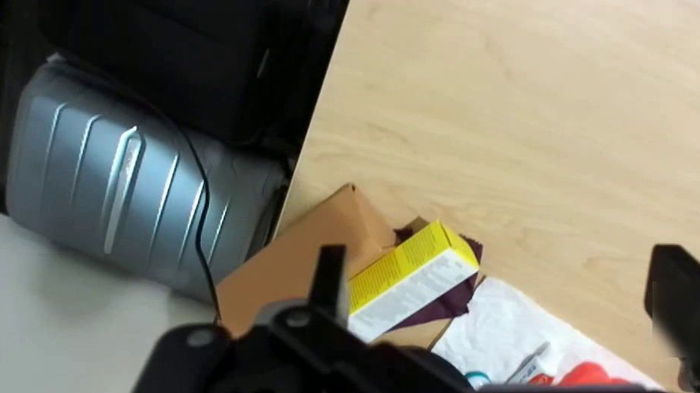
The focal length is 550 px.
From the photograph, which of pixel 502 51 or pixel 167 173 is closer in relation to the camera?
pixel 502 51

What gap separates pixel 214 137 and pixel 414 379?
101.1 centimetres

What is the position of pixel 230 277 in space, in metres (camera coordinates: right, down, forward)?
(-0.106, 0.073, 0.508)

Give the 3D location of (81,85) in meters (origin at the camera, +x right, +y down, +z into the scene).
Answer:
(-0.505, -0.209, 1.104)

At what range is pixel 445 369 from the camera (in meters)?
0.50

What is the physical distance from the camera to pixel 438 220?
449 millimetres

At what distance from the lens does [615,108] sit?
1.434 ft

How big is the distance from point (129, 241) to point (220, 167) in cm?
25.3

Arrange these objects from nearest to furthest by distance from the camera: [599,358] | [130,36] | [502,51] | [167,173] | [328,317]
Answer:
[328,317], [502,51], [599,358], [130,36], [167,173]

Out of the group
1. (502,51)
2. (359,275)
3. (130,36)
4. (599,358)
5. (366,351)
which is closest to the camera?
(366,351)

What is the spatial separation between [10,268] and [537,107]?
3.601ft

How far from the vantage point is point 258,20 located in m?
0.96

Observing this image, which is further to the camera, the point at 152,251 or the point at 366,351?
the point at 152,251

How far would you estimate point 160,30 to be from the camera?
0.99 m

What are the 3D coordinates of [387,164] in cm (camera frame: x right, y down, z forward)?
(3.3, -2.7, 47.5)

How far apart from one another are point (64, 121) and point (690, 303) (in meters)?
1.15

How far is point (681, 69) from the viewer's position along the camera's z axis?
421mm

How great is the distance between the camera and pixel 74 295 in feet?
3.73

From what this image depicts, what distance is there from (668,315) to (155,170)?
3.466 ft

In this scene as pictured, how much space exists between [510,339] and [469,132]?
20.4 cm

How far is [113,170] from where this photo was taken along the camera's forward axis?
1.10 metres

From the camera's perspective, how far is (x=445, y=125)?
1.506 ft

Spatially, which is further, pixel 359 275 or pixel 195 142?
pixel 195 142
